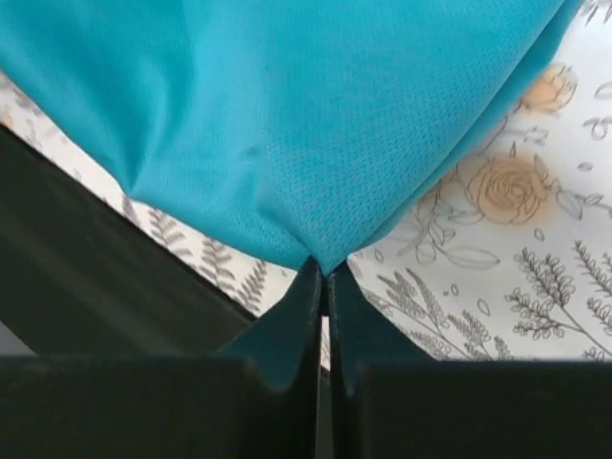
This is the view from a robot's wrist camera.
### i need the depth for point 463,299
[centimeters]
roughly 21.3 centimeters

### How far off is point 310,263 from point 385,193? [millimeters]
roughly 28 millimeters

